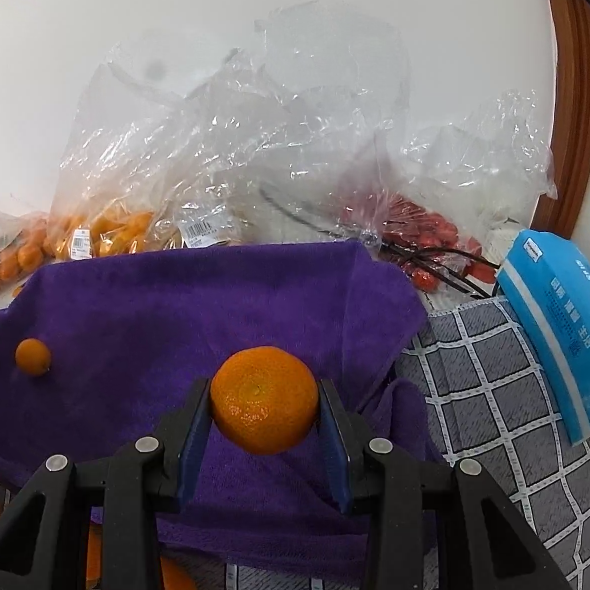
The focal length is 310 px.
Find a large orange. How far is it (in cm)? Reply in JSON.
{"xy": [264, 400], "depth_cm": 9.8}
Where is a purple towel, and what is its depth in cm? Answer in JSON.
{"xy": [168, 319], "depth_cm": 23.8}
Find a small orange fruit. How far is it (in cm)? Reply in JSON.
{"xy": [33, 356], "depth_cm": 19.3}
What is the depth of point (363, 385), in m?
0.160
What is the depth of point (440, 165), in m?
0.265
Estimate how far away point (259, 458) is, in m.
0.154
